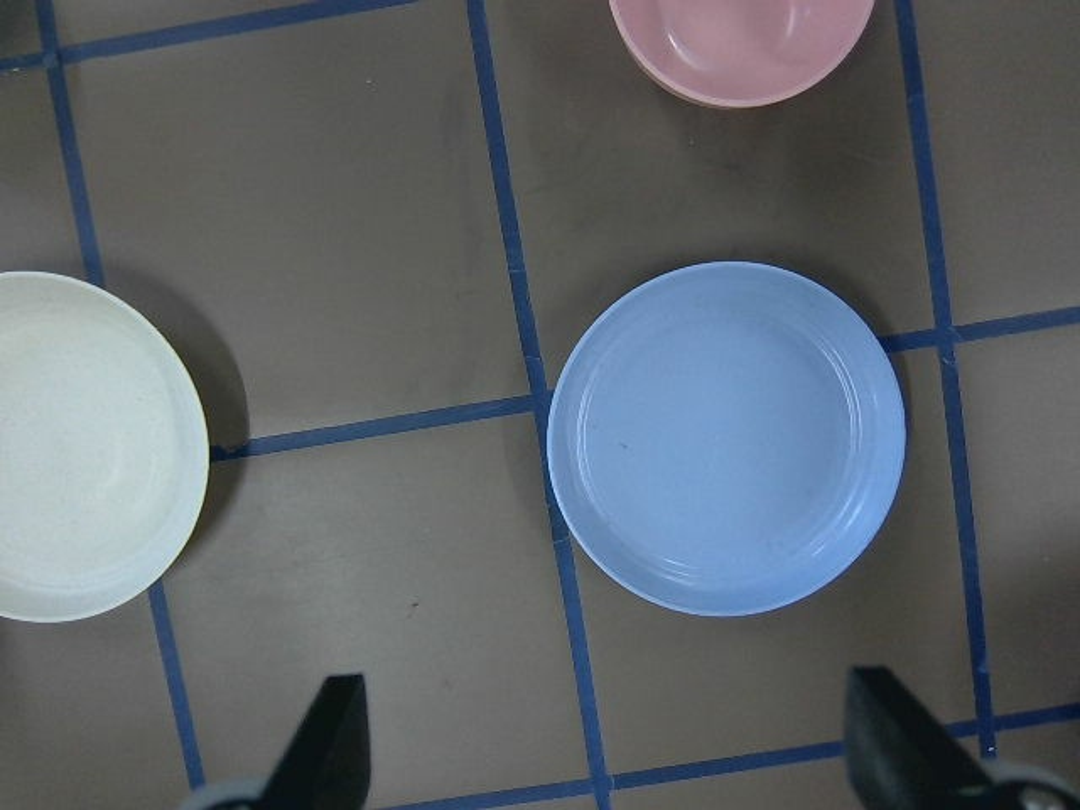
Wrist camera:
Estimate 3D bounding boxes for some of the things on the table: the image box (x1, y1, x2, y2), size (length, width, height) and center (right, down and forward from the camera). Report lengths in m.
white plate: [547, 262, 904, 616], [0.196, 0.195, 0.020], [0.104, 0.020, 0.454] m

